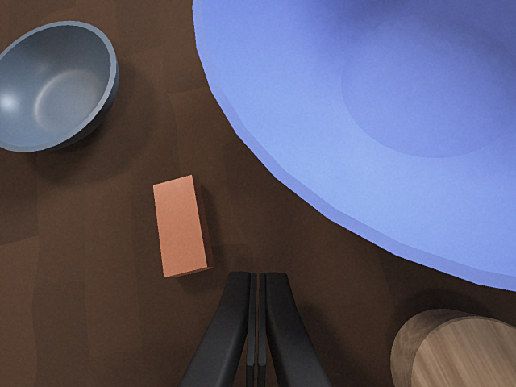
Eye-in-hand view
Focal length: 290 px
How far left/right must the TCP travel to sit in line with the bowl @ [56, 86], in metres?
0.120 metres left
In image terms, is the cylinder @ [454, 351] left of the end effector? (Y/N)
N
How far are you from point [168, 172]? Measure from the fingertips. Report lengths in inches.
~2.9 inches
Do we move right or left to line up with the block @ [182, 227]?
left
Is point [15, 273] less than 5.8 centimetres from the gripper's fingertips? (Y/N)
N
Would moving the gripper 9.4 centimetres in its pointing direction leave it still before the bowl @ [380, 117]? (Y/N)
N
